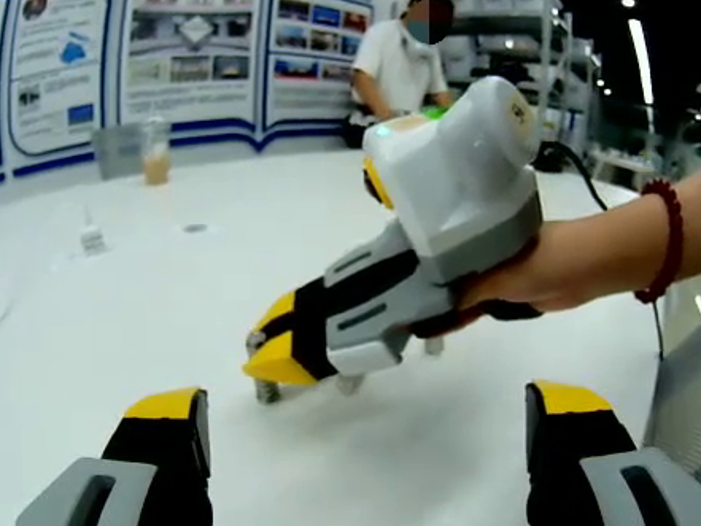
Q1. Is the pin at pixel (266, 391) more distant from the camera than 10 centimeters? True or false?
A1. true

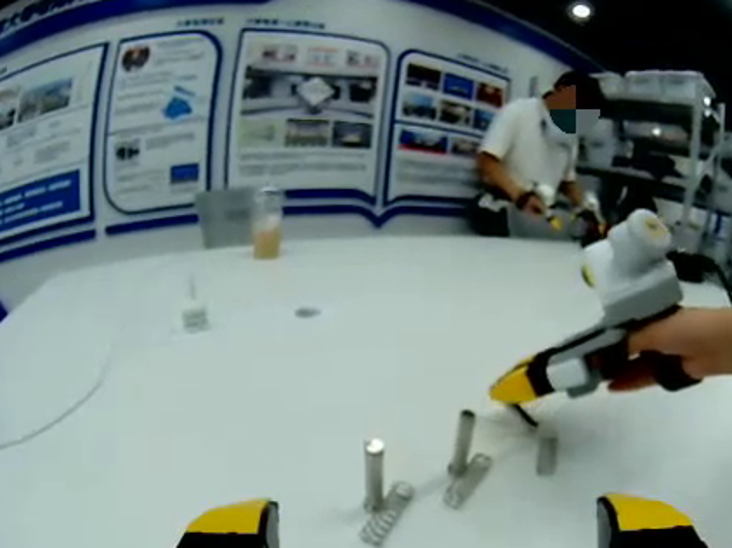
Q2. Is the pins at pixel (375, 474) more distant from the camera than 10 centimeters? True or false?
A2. true

